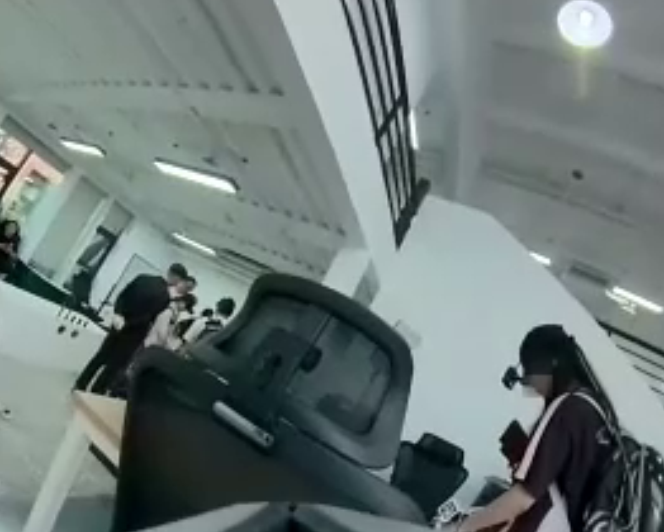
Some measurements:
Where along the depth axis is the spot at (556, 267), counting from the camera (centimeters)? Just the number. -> 757.9
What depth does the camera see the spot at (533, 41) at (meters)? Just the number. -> 4.398
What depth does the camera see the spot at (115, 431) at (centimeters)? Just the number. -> 72.1
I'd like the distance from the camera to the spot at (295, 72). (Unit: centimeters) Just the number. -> 177.2
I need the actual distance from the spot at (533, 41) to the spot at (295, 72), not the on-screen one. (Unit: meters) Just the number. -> 4.298
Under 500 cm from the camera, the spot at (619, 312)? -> No
